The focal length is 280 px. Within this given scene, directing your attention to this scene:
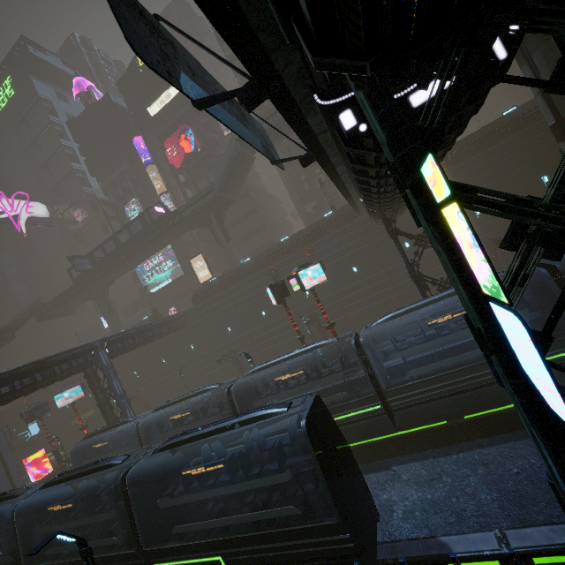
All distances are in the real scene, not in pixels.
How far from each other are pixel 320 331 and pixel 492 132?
24.8m

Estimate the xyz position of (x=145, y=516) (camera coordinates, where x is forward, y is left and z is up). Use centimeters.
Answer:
(1077, 523, -890)

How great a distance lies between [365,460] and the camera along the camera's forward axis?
14.5 metres

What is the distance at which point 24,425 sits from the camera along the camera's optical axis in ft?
179

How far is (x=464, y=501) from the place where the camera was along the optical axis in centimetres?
1007

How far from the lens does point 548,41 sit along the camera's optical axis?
533 inches

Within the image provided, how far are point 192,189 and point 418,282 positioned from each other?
43.8 meters

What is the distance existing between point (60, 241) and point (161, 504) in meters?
76.0

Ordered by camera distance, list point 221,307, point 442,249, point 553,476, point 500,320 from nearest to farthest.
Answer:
point 500,320 → point 442,249 → point 553,476 → point 221,307

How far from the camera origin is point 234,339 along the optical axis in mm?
36500

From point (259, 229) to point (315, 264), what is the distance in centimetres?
2789

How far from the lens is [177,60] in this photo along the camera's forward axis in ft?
20.3

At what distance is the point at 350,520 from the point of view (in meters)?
8.05

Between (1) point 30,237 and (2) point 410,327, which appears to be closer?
(2) point 410,327

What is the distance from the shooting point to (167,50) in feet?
19.3

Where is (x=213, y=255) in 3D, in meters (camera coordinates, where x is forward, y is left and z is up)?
(49.41, 12.12, 4.71)

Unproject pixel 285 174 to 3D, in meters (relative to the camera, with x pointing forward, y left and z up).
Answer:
(41.25, -0.45, 15.79)

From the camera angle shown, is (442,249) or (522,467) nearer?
(442,249)

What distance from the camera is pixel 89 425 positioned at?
157 ft

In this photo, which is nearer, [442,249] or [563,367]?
[442,249]

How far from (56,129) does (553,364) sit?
8858cm

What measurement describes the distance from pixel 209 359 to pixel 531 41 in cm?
3971

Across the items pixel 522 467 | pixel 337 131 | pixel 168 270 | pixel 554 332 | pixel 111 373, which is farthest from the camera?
pixel 168 270
